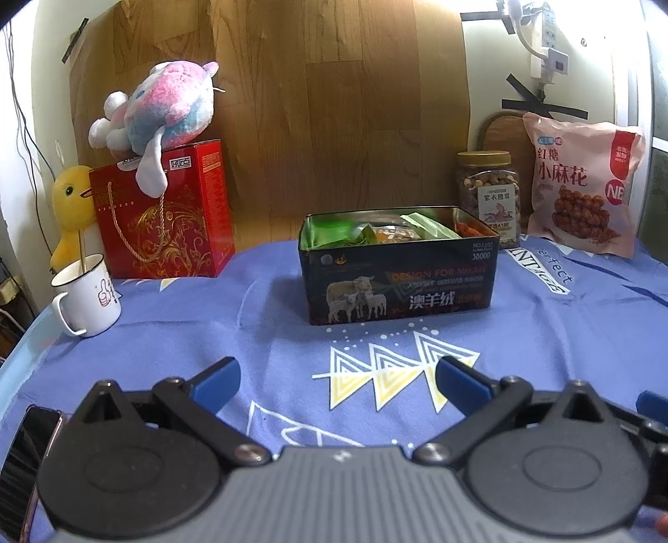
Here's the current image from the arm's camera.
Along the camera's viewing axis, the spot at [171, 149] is 13.0 inches out.
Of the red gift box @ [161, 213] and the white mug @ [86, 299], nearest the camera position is the white mug.
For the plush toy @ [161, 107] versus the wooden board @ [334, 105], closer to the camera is the plush toy.
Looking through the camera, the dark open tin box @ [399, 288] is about 11.5 inches away.
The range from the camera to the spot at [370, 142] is 17.7 inches.
